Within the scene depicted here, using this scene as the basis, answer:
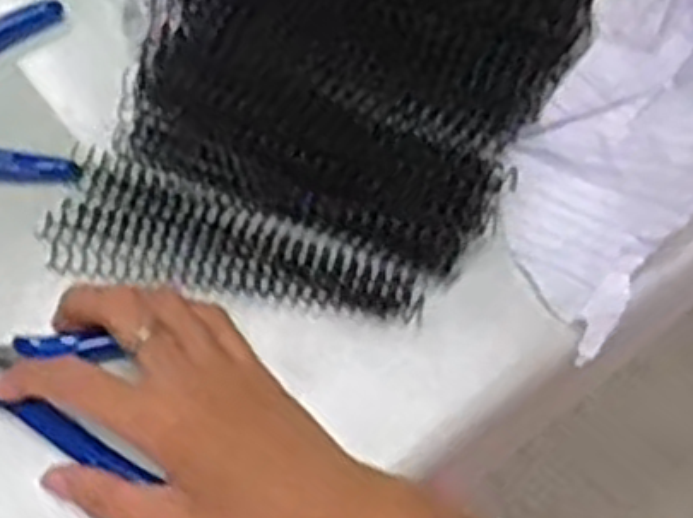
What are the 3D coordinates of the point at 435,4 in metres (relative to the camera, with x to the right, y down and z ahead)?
(0.037, -0.106, 0.492)

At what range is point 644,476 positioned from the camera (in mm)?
1197

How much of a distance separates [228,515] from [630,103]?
238 millimetres

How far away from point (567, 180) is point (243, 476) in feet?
0.623

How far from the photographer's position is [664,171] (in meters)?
0.474

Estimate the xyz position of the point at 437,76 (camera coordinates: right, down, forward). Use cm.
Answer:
(3.7, -7.5, 48.4)

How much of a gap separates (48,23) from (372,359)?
216 mm

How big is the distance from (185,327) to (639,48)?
215 millimetres

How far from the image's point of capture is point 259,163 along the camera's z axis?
18.77 inches

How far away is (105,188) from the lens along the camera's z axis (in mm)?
482

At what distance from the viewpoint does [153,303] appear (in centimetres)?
44.0

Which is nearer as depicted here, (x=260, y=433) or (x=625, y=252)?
(x=260, y=433)

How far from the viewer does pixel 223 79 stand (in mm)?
479

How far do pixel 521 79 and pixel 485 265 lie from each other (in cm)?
8.0

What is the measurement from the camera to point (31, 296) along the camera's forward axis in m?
0.468

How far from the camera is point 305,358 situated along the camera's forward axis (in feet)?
1.520

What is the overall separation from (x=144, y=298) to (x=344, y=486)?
108mm

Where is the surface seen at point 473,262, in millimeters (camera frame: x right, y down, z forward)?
(53, 2, 479)

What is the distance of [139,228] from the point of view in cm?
47.7
